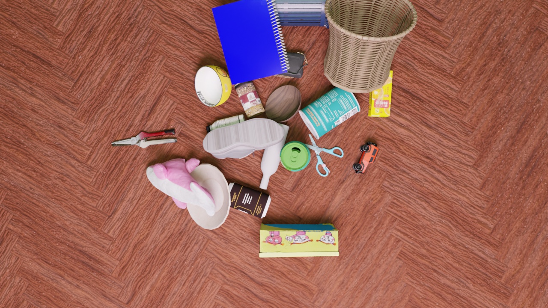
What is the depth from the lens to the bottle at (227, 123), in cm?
116.1
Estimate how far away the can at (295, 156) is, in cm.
110.3
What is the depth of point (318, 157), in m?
1.164
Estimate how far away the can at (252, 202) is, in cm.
114.4
